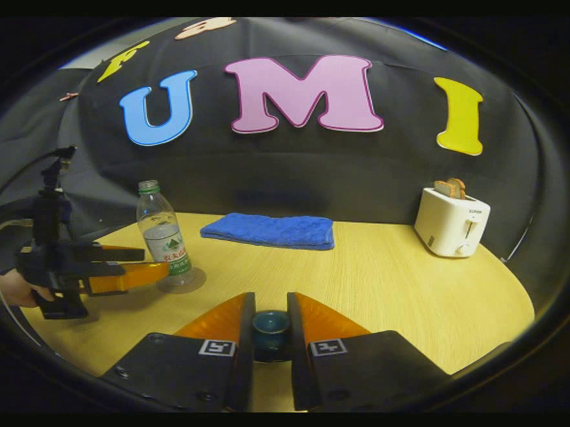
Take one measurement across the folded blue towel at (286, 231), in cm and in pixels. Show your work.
True size ≈ 32.9 cm
Opposite edges: (204, 227), (333, 234)
Size in pixels = sqrt((333 - 204)^2 + (234 - 227)^2) = 129 px
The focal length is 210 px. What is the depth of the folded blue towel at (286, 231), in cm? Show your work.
Depth = focal length * true size / size in pixels = 210 * 32.9 / 129 = 53.6 cm
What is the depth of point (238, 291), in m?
0.320
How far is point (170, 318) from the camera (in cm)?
24.8
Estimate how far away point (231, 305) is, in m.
0.120
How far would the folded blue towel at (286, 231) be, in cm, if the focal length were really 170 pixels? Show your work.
Depth = focal length * true size / size in pixels = 170 * 32.9 / 129 = 43.4 cm
